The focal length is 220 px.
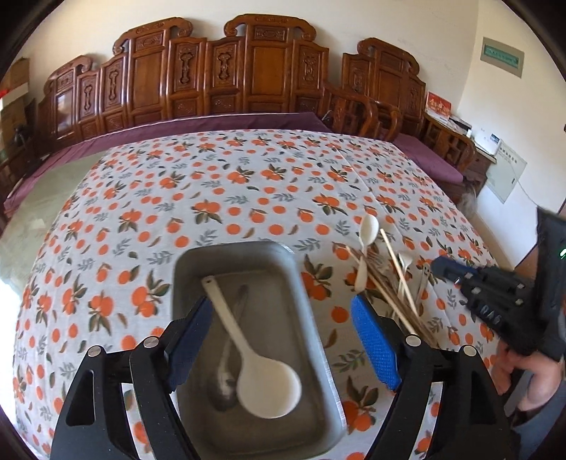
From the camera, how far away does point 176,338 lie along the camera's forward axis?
0.247 feet

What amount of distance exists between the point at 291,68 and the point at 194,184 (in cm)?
106.4

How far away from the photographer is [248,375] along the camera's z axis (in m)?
0.167

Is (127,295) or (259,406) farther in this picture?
(127,295)

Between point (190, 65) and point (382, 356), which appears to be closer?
point (382, 356)

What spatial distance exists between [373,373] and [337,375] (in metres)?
0.043

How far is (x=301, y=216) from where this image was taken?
34.2 cm

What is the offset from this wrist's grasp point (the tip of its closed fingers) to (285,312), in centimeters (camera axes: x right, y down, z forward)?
(0.4, 4.5, 10.2)

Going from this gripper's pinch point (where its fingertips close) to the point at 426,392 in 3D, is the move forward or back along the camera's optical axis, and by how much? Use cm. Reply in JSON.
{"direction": "back", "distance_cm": 8.5}

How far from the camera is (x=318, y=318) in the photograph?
232 millimetres

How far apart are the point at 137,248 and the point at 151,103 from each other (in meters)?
1.151

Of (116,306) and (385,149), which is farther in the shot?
(385,149)

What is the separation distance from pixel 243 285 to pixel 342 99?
999 millimetres

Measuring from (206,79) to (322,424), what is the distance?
4.521ft

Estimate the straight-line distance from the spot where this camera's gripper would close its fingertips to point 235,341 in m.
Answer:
0.092

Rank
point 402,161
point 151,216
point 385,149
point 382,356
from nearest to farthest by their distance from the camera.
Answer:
point 382,356, point 151,216, point 402,161, point 385,149

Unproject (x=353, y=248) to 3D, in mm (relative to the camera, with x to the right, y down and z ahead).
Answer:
(105, 11, 309)

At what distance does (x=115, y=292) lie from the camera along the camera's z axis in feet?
0.702

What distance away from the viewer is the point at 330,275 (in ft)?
0.895

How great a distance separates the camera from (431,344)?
21.1 cm

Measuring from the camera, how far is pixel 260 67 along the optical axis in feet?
3.009

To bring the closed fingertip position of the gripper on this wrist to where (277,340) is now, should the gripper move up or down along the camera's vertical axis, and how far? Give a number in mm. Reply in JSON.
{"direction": "down", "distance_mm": 69}

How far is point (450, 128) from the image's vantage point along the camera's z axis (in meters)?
1.005

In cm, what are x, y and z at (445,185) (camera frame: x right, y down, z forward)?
(88.4, -30.1, 90.7)

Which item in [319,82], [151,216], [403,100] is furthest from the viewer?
[403,100]

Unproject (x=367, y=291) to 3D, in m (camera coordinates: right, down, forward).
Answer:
(0.109, 0.066, 0.261)

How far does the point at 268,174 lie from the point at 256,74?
37.59 inches
